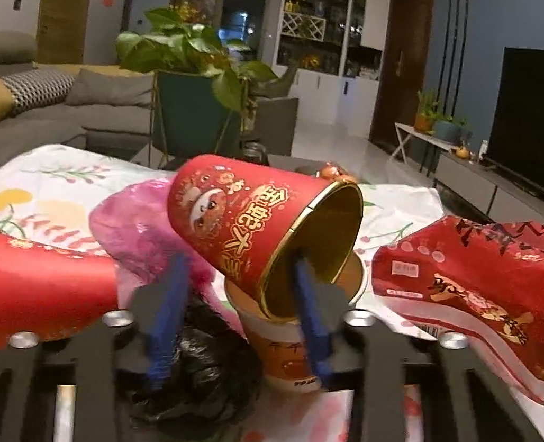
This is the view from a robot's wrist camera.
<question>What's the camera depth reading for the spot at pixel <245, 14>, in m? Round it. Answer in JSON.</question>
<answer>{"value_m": 4.0}</answer>
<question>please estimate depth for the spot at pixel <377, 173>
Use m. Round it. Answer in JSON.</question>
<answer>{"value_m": 2.7}</answer>
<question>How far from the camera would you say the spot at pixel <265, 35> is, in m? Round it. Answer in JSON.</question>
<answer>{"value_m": 4.2}</answer>
